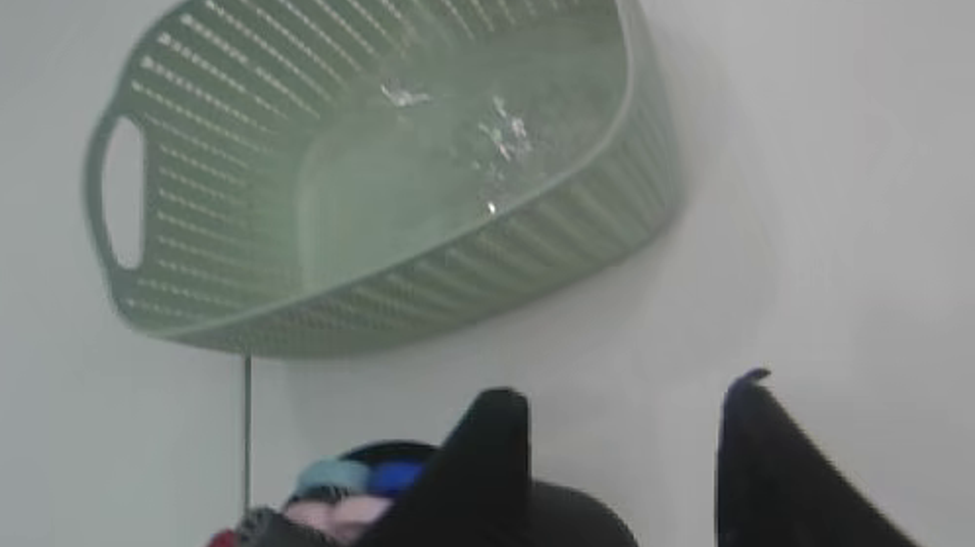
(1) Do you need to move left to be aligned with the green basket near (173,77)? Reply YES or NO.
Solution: YES
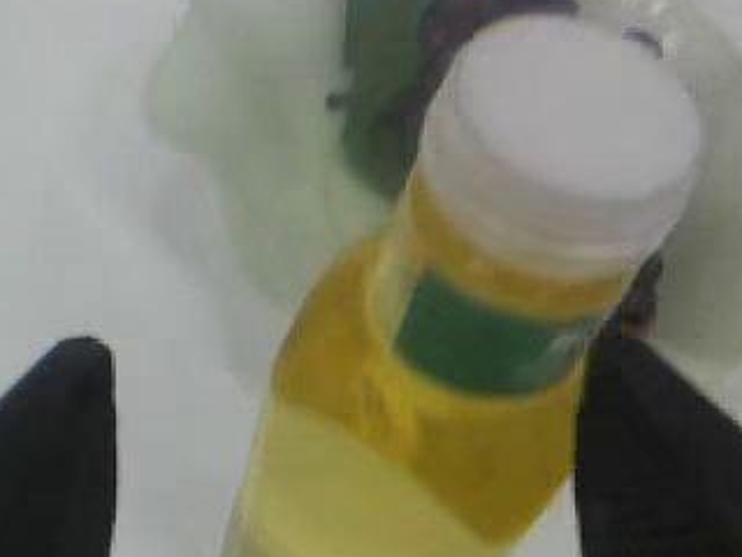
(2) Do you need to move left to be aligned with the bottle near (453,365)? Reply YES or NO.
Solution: NO
